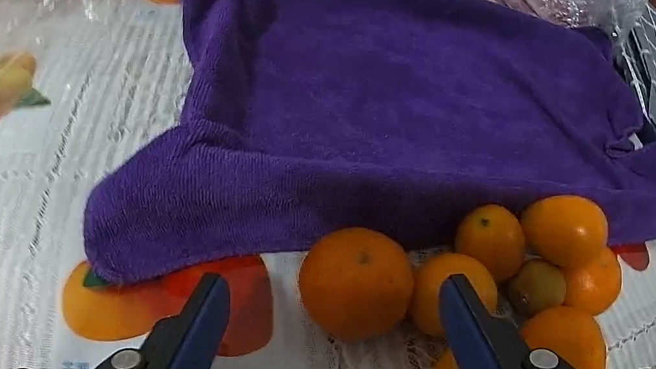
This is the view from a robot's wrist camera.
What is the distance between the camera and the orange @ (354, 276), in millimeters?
128 millimeters or so.

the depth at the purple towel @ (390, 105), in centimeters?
It's roughly 22.8 centimeters from the lens.

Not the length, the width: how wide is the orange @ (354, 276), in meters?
0.040 meters wide.

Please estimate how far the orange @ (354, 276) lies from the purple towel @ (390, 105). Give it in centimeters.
Close to 12.7 centimeters.

